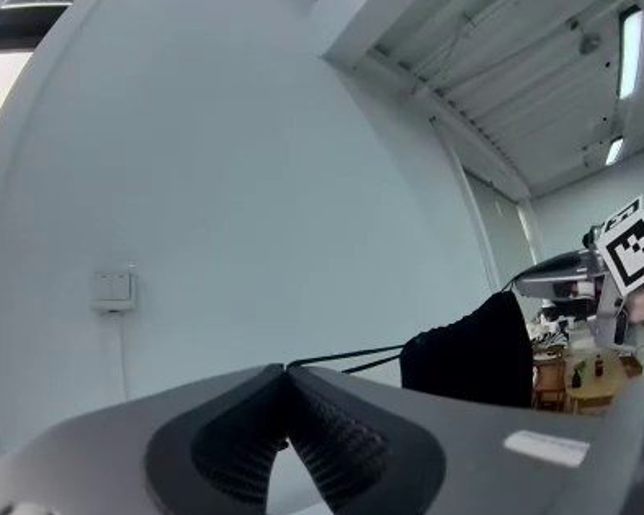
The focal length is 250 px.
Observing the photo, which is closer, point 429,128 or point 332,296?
point 332,296

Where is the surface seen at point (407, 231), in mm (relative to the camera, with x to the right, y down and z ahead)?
(369, -109, 1042)

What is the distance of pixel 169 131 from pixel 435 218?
124.9cm

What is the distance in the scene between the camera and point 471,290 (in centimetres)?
132.1

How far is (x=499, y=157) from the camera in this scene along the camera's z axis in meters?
2.695

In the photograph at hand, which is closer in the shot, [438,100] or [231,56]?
[231,56]

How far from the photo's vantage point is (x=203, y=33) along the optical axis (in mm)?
684

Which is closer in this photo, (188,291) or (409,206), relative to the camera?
(188,291)

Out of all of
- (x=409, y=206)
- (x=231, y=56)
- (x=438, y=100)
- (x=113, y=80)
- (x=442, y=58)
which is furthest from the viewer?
(x=438, y=100)

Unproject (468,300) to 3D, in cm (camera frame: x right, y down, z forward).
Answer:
(79.4, 23.2, 126.2)

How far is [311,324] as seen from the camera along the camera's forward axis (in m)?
0.645

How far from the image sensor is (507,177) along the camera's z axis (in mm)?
3227

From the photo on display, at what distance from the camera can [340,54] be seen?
1093mm

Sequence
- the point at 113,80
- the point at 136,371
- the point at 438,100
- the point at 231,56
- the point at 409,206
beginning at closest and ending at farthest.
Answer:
the point at 136,371 → the point at 113,80 → the point at 231,56 → the point at 409,206 → the point at 438,100

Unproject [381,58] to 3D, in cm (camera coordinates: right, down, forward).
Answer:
(43.1, -127.7, 131.8)

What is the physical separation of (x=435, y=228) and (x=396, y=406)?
1292 millimetres

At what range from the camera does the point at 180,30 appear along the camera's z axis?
62.6 cm

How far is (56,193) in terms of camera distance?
0.337 metres

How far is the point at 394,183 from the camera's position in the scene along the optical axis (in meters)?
1.092

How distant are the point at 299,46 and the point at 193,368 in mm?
1460

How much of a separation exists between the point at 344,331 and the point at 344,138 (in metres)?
0.756

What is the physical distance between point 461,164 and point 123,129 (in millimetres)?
2922

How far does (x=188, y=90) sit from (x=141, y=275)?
0.588 metres
